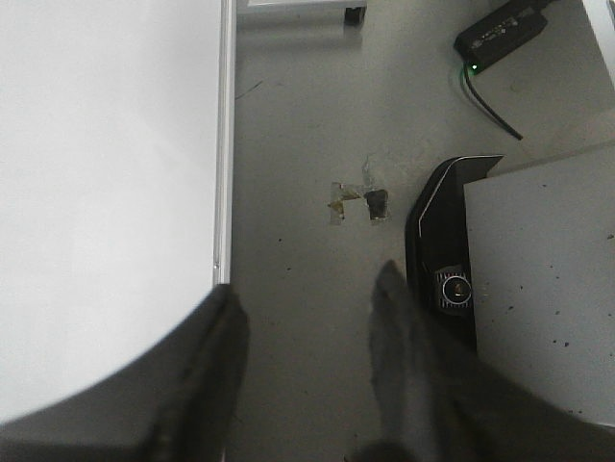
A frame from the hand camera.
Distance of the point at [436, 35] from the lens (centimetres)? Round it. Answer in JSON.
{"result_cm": 112}
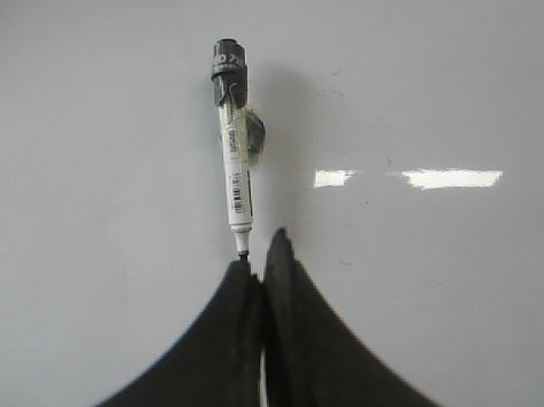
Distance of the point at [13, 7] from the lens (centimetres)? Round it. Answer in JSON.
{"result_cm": 38}
